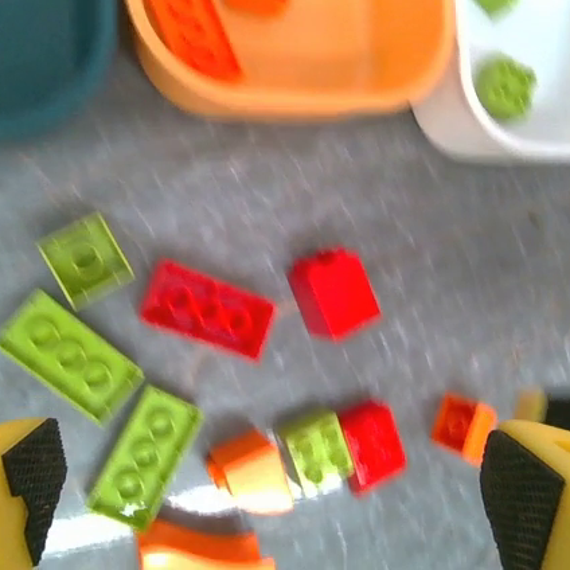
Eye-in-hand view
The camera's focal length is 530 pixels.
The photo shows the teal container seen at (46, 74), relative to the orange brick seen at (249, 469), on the left.
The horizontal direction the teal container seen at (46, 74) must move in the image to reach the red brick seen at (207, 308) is right.
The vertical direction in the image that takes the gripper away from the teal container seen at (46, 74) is down.
